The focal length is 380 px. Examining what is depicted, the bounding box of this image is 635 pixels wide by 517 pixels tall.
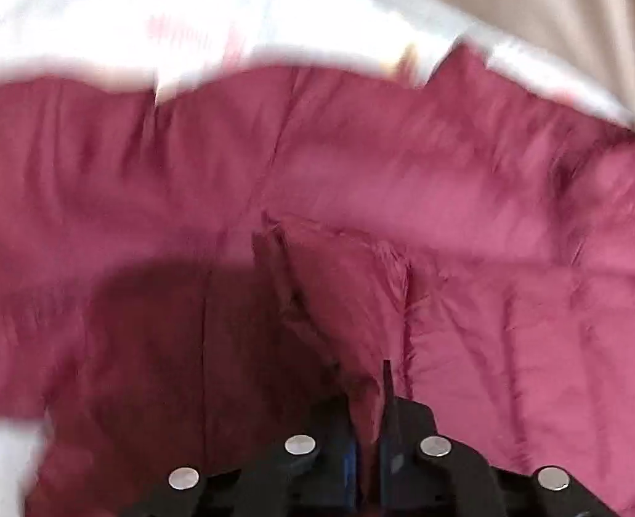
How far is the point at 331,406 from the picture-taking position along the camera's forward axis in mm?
94

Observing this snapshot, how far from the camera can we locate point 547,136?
214mm

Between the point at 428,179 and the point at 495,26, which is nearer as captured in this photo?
the point at 428,179

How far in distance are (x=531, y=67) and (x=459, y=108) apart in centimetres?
13.0

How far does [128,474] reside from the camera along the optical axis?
11.8 cm

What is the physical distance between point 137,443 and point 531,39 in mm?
424

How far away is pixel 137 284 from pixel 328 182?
103mm

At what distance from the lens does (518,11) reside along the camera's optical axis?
0.268m

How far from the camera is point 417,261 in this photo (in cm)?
17.7

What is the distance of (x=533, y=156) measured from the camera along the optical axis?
209 millimetres

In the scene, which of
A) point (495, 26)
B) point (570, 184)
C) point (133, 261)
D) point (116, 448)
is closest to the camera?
point (116, 448)

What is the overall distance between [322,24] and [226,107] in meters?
0.102

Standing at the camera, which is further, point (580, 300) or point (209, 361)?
point (580, 300)

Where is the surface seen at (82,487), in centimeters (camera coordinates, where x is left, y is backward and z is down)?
(10.0, -11.1, 8.9)

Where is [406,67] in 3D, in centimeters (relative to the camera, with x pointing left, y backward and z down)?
(-5.8, -23.7, -13.5)

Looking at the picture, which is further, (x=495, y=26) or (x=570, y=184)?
(x=495, y=26)

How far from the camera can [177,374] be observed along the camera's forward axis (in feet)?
0.460

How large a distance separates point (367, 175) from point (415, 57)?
0.127 meters

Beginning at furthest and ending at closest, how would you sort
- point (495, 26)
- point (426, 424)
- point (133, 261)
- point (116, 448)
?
point (495, 26)
point (133, 261)
point (116, 448)
point (426, 424)

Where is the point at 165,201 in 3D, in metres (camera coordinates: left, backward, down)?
(0.073, -0.169, -0.027)

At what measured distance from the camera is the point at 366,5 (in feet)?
0.790

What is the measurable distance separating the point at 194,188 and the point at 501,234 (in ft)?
0.530

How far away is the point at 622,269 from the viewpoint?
0.621 ft
